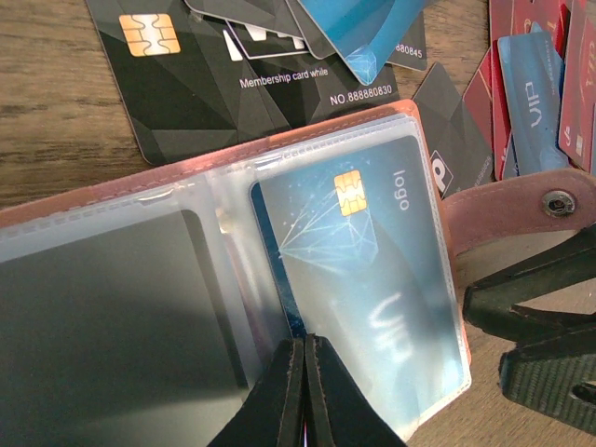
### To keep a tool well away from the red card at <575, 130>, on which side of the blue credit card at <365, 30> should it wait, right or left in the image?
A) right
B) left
B

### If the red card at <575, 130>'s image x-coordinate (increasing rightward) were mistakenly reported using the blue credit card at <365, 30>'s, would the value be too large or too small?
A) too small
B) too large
A

